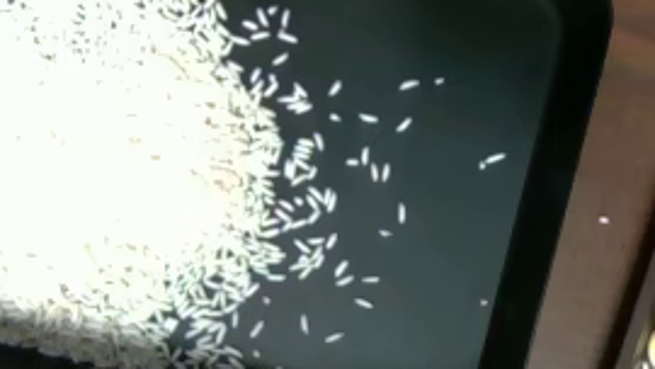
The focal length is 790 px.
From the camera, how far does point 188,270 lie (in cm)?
29.5

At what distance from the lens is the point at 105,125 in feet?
0.972

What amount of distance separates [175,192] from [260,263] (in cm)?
3.8

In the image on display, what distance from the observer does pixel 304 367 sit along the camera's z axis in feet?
0.959

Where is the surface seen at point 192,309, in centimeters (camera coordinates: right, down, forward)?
(-4.4, 4.3, 29.6)

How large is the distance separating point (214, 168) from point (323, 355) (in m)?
0.076

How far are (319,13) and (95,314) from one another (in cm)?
13.0

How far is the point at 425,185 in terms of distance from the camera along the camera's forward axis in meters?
0.283

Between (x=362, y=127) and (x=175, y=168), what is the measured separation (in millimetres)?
66

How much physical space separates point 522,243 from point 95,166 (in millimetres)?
151

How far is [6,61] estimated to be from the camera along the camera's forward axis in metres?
0.300

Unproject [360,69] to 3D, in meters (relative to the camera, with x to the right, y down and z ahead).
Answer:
(0.012, -0.041, 0.283)

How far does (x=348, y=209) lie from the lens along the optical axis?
28.7 centimetres

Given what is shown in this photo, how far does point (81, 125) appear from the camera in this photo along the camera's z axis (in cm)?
29.7

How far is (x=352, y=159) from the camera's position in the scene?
28.5 centimetres

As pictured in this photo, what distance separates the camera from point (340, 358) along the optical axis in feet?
0.953

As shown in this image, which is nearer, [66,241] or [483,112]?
[483,112]

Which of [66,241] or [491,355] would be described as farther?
[66,241]

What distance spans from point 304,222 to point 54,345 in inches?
3.74

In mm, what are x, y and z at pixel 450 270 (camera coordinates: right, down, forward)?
(44, 31, 283)
